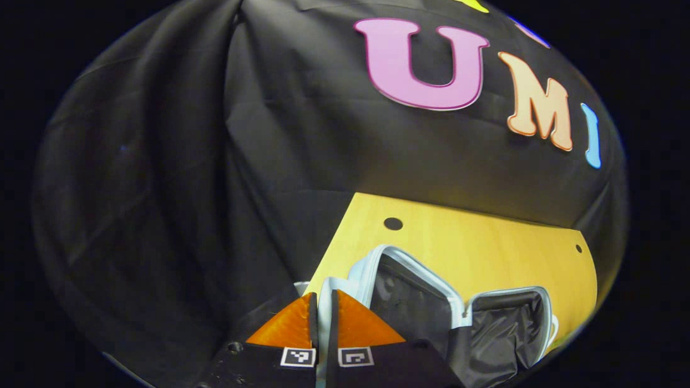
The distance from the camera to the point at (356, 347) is 7.1 centimeters.
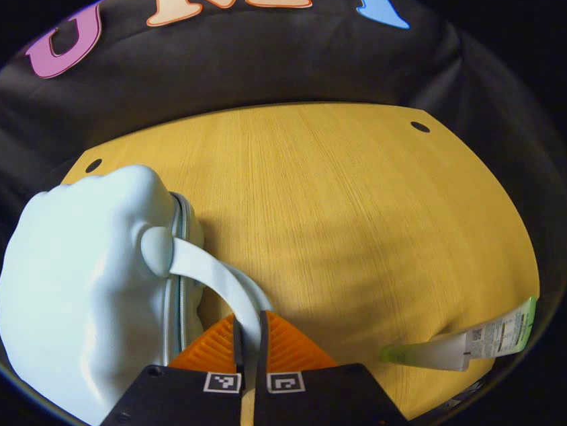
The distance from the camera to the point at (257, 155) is 31.6 centimeters.
